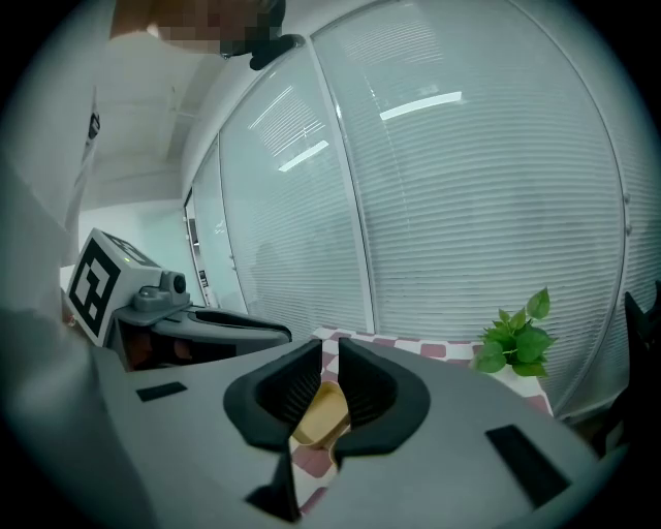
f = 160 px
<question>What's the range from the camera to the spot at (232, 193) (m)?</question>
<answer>Approx. 1.01 metres</answer>
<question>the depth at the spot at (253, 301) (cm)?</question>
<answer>Approx. 112 centimetres</answer>
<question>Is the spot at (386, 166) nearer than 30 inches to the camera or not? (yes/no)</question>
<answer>Yes</answer>
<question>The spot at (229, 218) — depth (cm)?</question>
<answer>Approx. 109 centimetres</answer>
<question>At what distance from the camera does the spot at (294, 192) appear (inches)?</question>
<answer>Approx. 27 inches</answer>
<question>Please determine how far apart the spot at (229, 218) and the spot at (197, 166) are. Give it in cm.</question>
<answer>Approx. 121 centimetres</answer>
